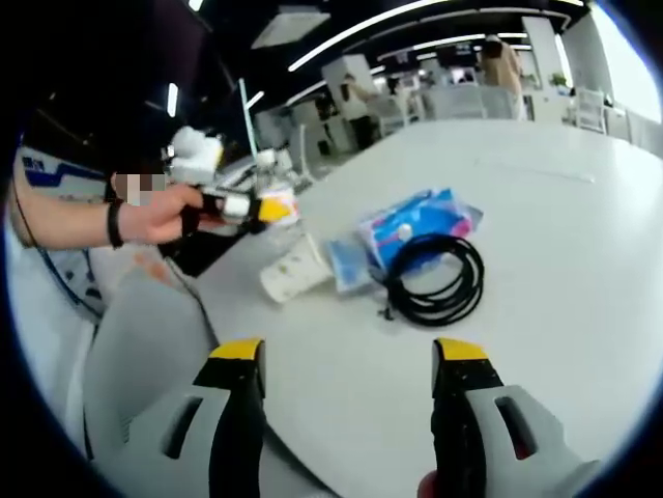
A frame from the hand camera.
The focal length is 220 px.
In the real world, how wide is the paper cup at 303,269?
(a) 11.0 cm (b) 5.1 cm
Answer: (b)
camera to the paper cup at 303,269 distance pls
(a) 25.3 cm (b) 17.0 cm
Answer: (a)
